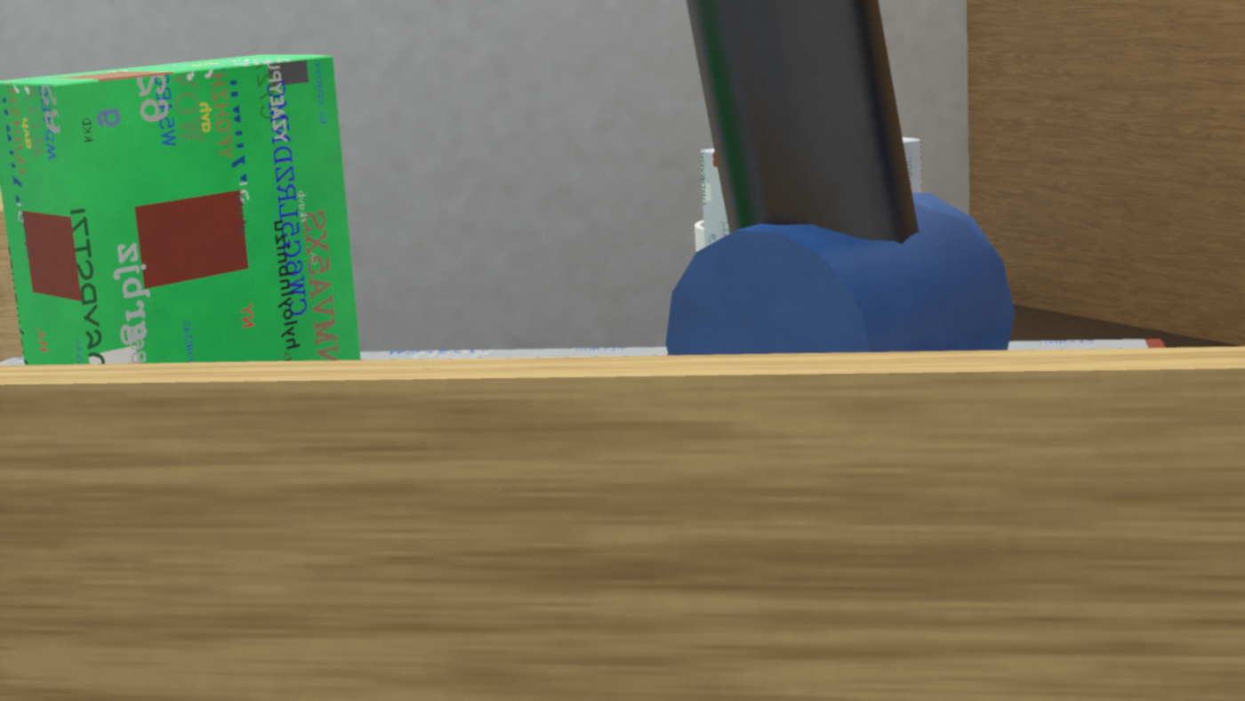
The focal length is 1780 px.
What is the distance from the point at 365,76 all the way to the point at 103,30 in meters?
0.60

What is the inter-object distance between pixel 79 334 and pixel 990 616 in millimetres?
514

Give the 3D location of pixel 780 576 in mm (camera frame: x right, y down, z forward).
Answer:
(36, 51, 405)

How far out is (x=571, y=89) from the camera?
14.184 feet

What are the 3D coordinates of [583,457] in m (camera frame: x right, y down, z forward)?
(-0.009, 0.024, 0.407)

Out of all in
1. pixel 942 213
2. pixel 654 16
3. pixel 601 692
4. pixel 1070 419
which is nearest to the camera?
pixel 1070 419

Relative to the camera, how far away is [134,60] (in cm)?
372.8

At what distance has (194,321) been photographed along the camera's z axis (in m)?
0.83

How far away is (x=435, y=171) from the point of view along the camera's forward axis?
4.15 m

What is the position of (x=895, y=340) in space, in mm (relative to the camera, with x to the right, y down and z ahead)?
(109, -4, 713)

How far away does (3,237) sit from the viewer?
2.23 metres

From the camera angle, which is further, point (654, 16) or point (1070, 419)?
point (654, 16)

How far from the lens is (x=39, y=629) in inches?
17.43

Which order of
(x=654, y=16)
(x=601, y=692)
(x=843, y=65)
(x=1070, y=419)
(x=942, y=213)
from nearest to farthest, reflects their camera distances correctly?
(x=1070, y=419) → (x=601, y=692) → (x=843, y=65) → (x=942, y=213) → (x=654, y=16)

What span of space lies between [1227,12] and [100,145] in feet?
12.92

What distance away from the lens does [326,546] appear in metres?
0.42

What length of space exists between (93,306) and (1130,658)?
1.746 feet

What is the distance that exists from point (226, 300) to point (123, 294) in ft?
0.18

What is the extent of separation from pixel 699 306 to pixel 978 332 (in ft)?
0.40

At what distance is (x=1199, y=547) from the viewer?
386 millimetres

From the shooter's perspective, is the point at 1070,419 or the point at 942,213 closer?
the point at 1070,419

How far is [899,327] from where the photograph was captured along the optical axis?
71.6 cm

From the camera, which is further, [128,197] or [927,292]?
[128,197]
